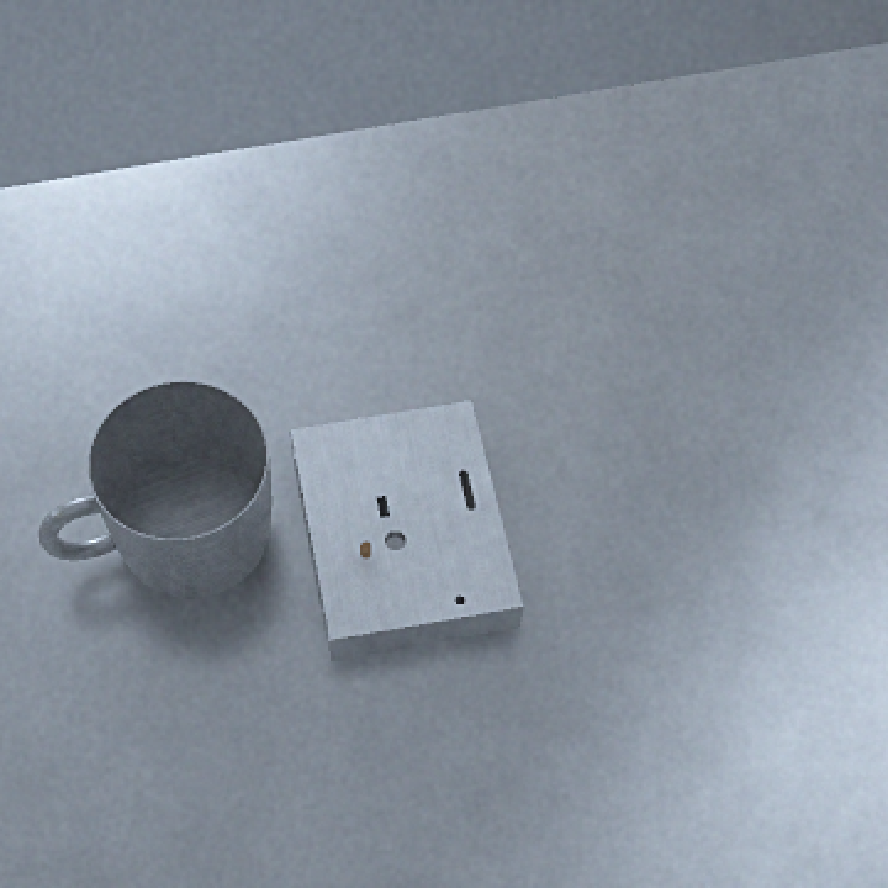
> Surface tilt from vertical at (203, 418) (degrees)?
2
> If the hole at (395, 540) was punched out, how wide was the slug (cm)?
1
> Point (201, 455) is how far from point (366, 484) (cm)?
10
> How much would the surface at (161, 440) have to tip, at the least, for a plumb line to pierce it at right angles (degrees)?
86
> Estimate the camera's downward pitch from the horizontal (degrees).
62
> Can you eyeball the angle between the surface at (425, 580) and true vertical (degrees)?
90
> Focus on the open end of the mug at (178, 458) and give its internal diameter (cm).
9
